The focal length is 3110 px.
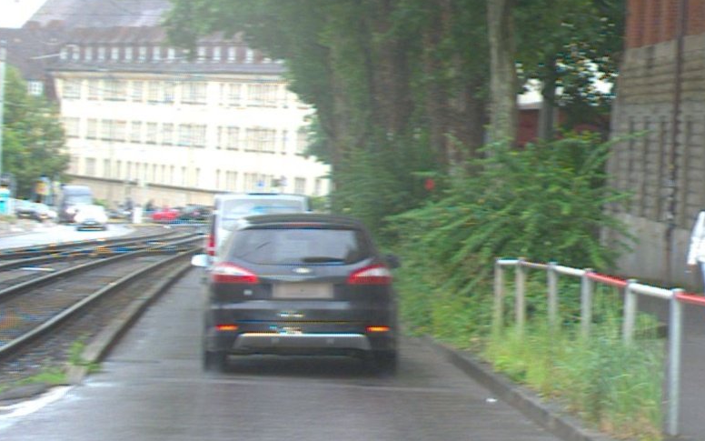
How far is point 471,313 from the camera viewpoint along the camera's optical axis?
111ft

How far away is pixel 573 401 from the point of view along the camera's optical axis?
22942mm

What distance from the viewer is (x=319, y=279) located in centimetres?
2790

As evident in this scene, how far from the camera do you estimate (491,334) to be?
1312 inches

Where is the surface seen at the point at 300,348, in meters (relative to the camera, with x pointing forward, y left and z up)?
(28.57, 0.48, -1.17)

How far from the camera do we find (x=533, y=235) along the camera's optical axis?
3588cm

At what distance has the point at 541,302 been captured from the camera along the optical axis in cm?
2960

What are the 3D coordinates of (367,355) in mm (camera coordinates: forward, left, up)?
(28577, -140, -1232)

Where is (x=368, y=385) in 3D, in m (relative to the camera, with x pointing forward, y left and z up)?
(26.84, -0.14, -1.41)

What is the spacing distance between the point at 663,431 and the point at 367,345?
8.84 metres

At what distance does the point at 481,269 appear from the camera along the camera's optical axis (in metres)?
36.4

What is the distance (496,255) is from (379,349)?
8172mm

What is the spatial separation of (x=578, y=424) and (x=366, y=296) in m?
6.49

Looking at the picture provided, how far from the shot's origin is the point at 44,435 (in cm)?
1979

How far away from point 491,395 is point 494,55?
24526 millimetres

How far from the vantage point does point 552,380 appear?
25178 mm
